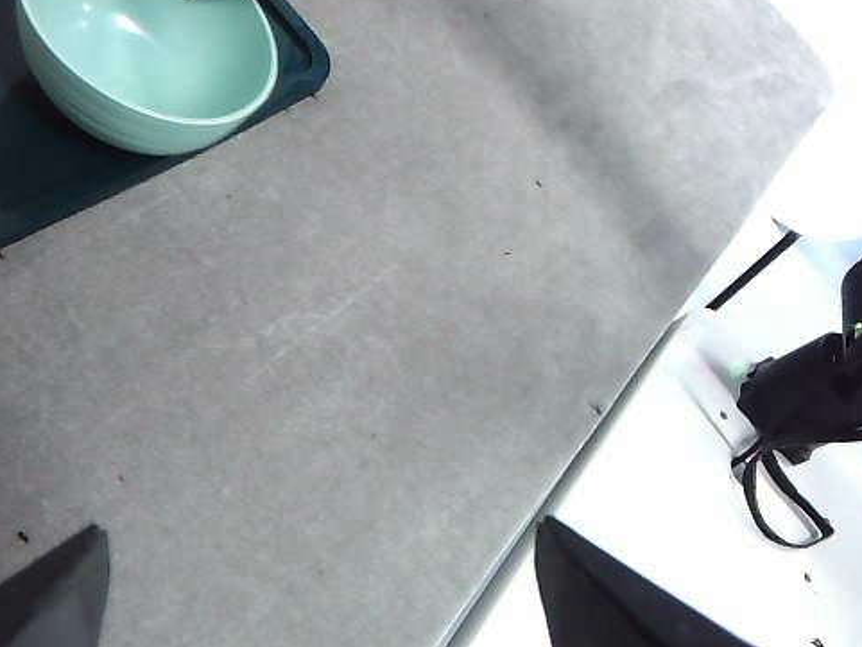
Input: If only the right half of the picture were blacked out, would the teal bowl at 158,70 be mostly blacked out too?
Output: no
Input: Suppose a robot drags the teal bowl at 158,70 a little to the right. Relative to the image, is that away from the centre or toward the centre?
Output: toward the centre
